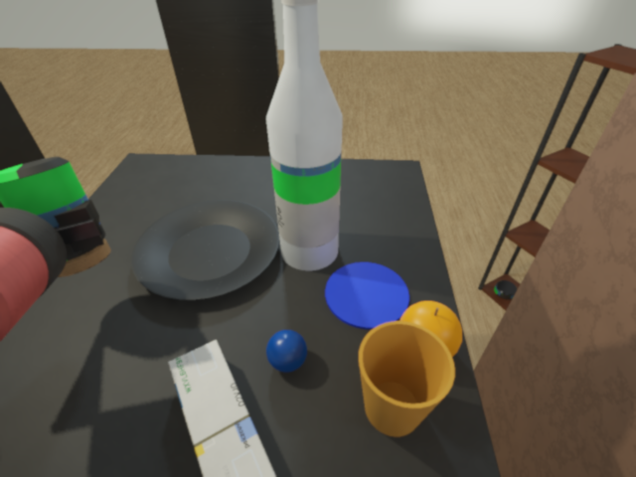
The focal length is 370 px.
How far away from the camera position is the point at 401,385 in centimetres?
35.1

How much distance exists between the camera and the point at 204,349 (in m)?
0.347

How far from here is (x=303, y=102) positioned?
13.12 inches

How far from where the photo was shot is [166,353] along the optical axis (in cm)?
38.4

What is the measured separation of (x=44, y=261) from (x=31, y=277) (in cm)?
2.1

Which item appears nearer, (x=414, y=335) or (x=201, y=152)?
(x=414, y=335)

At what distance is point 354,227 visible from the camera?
0.529 meters

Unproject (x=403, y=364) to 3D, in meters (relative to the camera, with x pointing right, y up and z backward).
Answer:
(0.078, -0.114, -0.335)

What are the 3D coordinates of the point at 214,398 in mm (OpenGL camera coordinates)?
(-88, -136, -312)

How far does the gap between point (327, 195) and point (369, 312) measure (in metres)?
0.139

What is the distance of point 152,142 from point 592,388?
2.781m

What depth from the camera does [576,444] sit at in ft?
2.141

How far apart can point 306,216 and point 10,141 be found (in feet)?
1.980

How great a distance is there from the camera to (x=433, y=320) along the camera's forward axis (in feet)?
1.128

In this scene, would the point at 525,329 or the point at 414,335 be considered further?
the point at 525,329

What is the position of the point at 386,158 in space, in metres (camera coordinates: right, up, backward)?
(0.451, 0.530, -2.446)

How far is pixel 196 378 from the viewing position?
0.326 metres

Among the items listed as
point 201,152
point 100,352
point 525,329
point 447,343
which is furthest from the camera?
point 201,152

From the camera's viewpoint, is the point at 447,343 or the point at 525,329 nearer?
the point at 447,343

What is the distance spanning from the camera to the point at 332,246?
459 millimetres

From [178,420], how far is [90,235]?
181mm

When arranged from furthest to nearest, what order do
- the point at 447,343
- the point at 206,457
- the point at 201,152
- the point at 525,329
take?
the point at 201,152
the point at 525,329
the point at 447,343
the point at 206,457

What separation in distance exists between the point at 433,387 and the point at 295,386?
0.424 ft
